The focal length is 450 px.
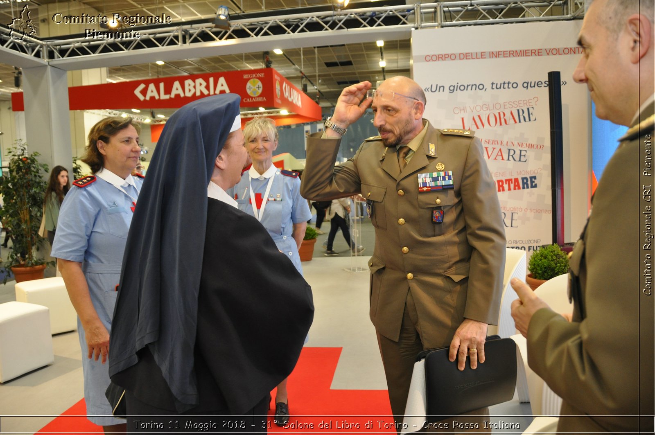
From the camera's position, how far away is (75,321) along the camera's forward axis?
15.6ft

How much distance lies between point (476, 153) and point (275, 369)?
115 centimetres

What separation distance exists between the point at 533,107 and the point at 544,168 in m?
0.72

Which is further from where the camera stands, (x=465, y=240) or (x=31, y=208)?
(x=31, y=208)

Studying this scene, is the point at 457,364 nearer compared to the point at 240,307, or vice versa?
the point at 240,307

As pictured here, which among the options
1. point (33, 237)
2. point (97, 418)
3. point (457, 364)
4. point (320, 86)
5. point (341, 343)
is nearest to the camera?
point (457, 364)

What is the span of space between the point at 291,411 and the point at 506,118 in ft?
13.1

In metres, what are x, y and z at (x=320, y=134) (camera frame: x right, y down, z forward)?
(-0.03, -0.36, 1.95)

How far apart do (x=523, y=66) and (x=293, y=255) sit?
3.80 metres

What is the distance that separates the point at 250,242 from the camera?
121 cm

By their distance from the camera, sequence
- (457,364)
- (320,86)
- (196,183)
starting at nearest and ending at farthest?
(196,183) < (457,364) < (320,86)

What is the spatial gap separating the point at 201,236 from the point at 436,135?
118cm

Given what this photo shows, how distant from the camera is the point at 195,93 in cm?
685

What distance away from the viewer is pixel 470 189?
178cm

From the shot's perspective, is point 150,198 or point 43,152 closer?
point 150,198

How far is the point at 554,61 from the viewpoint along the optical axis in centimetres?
512

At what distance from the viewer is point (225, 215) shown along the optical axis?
4.02 feet

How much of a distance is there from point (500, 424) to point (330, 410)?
41.1 inches

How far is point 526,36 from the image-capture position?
514cm

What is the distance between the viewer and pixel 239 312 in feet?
4.02

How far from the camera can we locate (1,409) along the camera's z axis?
10.3 ft

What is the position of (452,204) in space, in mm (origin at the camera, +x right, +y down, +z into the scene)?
(502, -52, 1807)

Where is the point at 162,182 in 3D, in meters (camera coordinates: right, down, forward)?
(-0.44, -0.09, 1.21)
